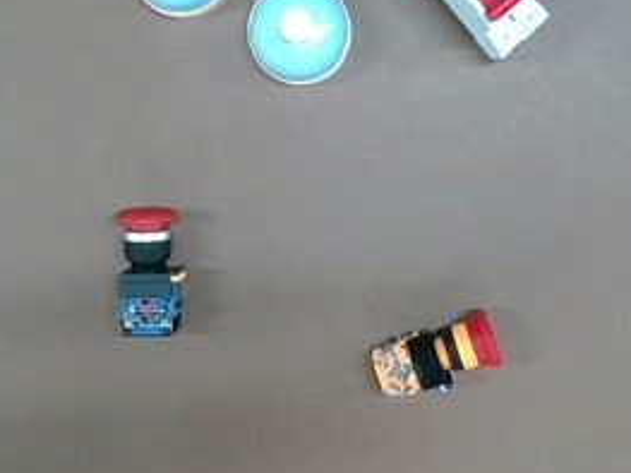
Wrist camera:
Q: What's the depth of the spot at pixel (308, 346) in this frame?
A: 59.9cm.
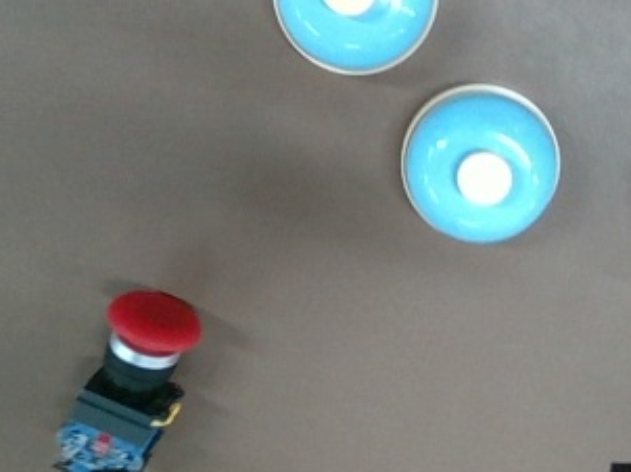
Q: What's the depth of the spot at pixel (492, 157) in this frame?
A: 28.4cm.
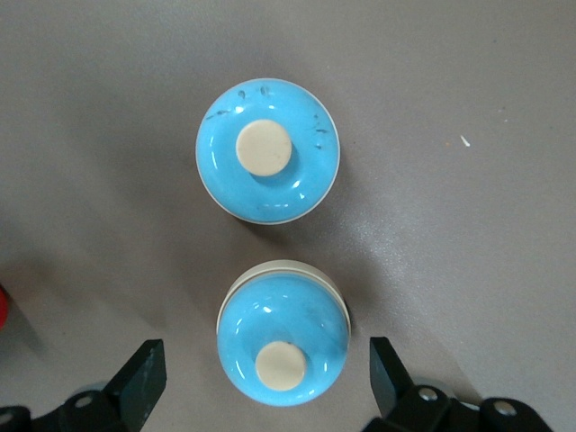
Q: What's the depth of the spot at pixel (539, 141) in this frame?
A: 16.0cm.
